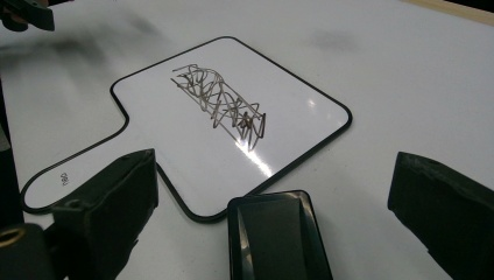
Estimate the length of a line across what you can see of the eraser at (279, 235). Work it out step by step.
True span ≈ 4.8 cm
Opposite edges: (228, 238), (319, 234)
Span in pixels = √((319 − 228)² + (238 − 234)²) = 91 px
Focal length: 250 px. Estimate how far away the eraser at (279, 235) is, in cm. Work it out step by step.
Depth = focal length × true span / span in pixels = 250 × 4.8 / 91 = 13.2 cm
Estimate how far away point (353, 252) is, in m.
0.150
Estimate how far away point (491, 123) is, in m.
0.207
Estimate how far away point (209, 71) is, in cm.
27.5
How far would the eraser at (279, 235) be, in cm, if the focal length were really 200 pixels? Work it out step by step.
Depth = focal length × true span / span in pixels = 200 × 4.8 / 91 = 10.5 cm
